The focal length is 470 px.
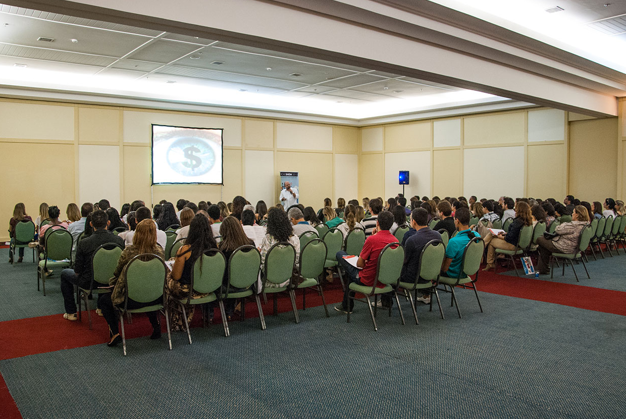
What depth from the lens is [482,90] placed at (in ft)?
31.1

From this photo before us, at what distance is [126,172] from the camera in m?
13.8

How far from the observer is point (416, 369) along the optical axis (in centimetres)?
392

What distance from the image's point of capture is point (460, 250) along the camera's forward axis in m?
5.60

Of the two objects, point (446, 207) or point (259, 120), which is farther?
point (259, 120)

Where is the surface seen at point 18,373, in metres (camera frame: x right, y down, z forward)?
(-2.43, 1.36, 3.78)

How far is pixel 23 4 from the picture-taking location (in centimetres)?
472

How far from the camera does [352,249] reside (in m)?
6.91

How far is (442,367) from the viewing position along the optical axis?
396 centimetres

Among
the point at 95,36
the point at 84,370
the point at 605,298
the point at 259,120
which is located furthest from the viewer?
the point at 259,120

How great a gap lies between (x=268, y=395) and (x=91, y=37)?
7.84 metres

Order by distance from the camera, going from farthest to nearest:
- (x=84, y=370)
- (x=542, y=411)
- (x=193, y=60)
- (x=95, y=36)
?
(x=193, y=60) > (x=95, y=36) > (x=84, y=370) > (x=542, y=411)

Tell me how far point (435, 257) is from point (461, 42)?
4.20m

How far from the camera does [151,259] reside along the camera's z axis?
4.20 m

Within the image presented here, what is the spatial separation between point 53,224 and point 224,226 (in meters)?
3.93

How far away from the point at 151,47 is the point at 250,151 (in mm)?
7165

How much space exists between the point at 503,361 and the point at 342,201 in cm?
637

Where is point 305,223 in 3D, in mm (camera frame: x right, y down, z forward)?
(-124, 217, 7270)

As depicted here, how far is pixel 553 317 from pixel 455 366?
7.20ft

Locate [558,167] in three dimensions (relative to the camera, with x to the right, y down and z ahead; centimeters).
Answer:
(725, -123, 1390)

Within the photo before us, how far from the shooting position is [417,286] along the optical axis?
5301mm

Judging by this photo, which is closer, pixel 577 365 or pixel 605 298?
pixel 577 365

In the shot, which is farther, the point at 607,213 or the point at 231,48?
the point at 607,213
